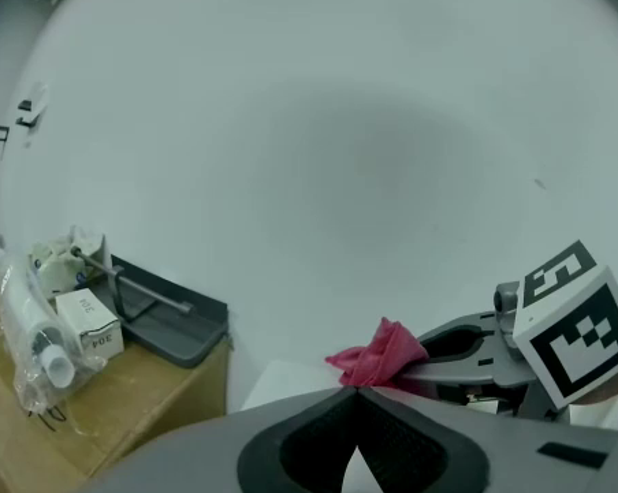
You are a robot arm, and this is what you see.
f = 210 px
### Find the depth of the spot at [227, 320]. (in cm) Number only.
31.6

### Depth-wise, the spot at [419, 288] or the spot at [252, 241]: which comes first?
spot at [419, 288]

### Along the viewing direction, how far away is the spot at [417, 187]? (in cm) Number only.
25.0

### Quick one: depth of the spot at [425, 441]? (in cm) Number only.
4.1

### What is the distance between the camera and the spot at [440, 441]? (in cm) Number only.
3.7

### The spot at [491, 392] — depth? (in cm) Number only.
8.4

